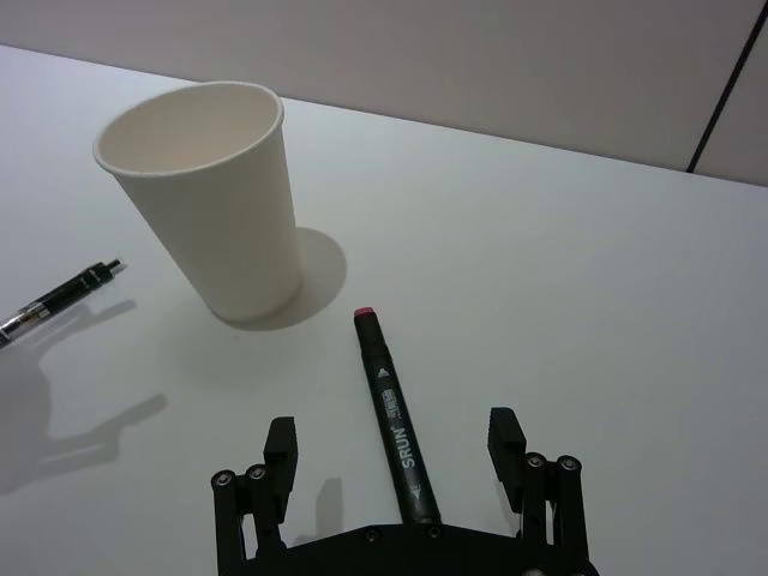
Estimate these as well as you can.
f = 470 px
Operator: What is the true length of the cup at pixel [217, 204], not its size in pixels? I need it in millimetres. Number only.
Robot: 126
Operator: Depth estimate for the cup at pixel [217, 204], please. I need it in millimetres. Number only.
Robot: 220
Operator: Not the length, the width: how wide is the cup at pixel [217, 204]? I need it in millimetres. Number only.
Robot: 80
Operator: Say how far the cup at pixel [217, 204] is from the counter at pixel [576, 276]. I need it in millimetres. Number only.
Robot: 221
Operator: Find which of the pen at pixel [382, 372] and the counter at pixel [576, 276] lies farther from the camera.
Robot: counter
